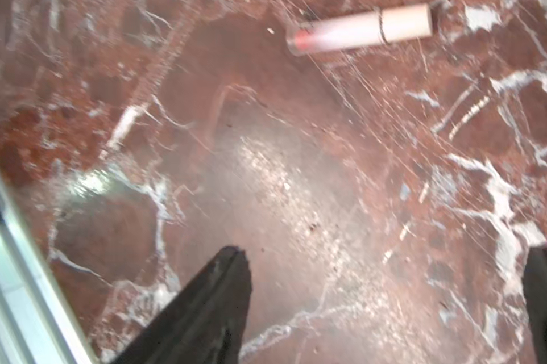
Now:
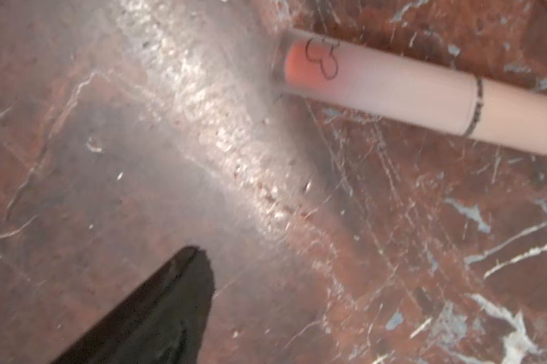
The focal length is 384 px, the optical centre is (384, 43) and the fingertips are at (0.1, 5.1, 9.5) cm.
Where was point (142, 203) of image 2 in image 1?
[253, 149]
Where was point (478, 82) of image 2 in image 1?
[380, 12]
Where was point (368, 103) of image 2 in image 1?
[331, 40]
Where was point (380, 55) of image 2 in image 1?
[334, 19]
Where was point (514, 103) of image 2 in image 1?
[399, 11]
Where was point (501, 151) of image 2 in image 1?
[422, 51]
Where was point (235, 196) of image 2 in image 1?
[294, 130]
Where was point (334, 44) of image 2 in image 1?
[312, 22]
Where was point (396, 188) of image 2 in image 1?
[374, 96]
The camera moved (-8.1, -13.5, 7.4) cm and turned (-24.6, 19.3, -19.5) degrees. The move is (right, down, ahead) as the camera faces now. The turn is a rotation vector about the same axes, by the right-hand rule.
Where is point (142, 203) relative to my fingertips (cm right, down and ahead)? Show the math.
Match in image 1: (253, 149)
Lens distortion: small
With the camera's turn undone = (253, 149) rotated by (24.6, -19.3, 19.5) degrees = (78, -99)
Disparity in y = -99 - 203 = -302 px
Pixels from centre = -99 - 43 = -142 px
Depth = (focal length * move down - pixels from centre * move ahead) / disparity = (384 * (-13.5) - (-142) * 7.4) / (-302) = (-5184 - (-1050.8)) / (-302) = -4133.2 / (-302) = 13.7 cm
Right of the camera ~ -8.6 cm
Down from the camera ~ 5.3 cm
From the fingertips = (right, down, depth) - fingertips = (-8.6, 5.3, 13.7) - (0.1, 5.1, 9.5) = (-8.7, 0.2, 4.2) cm
Is that point where the fingertips would close? no
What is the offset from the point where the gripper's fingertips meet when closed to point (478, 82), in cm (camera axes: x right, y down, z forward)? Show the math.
Match in image 1: (380, 12)
Lens distortion: small
With the camera's turn undone = (380, 12) rotated by (24.6, -19.3, 19.5) degrees = (281, -203)
Disparity in y = -203 - 82 = -285 px
Pixels from centre = -203 - 43 = -246 px
Depth = (focal length * move down - pixels from centre * move ahead) / disparity = (384 * (-13.5) - (-246) * 7.4) / (-285) = (-5184 - (-1820.4)) / (-285) = -3363.6 / (-285) = 11.8 cm
Right of the camera = (x - centre x) * depth / focal length = (478 - 384) * 11.8 / 384 = 2.9 cm
Down from the camera = (y - centre y) * depth / focal length = (82 - 43) * 11.8 / 384 = 1.2 cm
From the fingertips = (right, down, depth) - fingertips = (2.9, 1.2, 11.8) - (0.1, 5.1, 9.5) = (2.8, -3.9, 2.3) cm
Is that point where the fingertips would close? no
